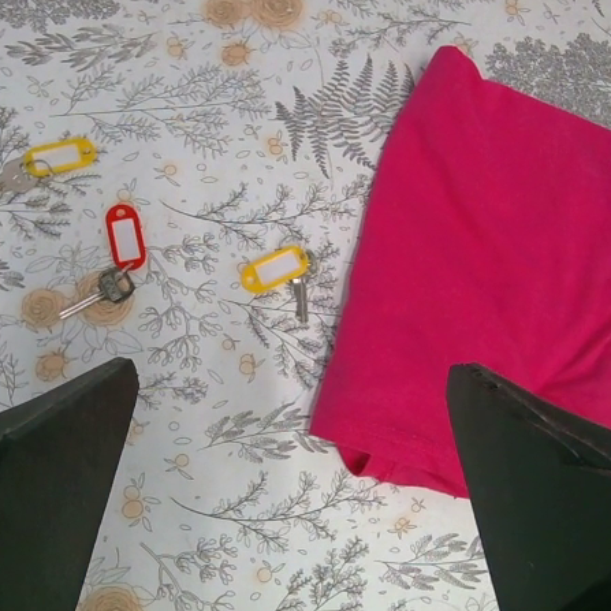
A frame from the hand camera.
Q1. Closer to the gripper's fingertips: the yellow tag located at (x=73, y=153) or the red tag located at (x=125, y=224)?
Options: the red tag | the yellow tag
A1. the red tag

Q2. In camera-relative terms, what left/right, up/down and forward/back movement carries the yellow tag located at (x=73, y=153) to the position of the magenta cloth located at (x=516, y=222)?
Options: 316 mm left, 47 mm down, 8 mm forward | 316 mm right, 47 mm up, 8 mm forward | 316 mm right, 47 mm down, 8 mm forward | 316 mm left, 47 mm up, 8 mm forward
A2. 316 mm right, 47 mm down, 8 mm forward

